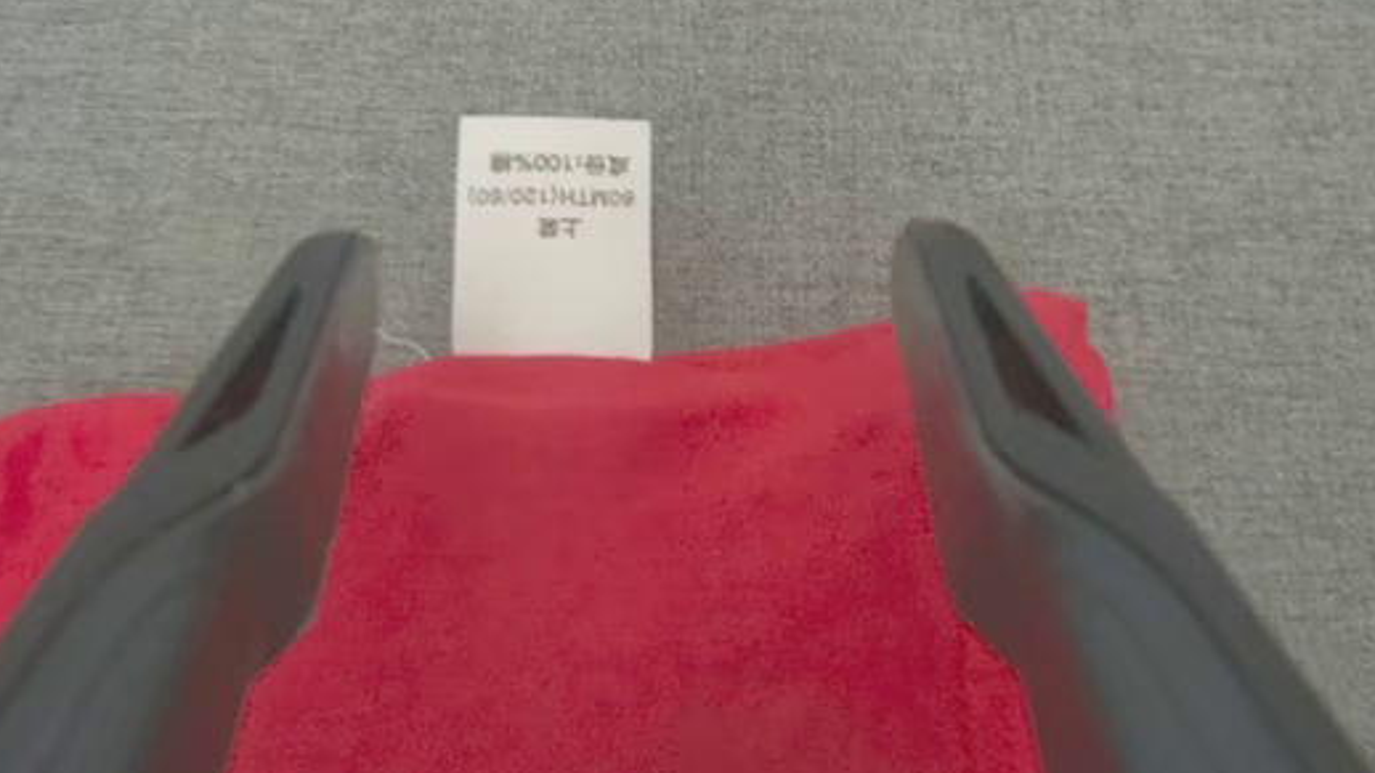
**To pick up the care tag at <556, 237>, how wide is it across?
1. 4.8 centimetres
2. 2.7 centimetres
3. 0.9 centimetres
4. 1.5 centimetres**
2

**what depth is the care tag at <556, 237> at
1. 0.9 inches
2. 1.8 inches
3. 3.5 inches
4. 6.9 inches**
4

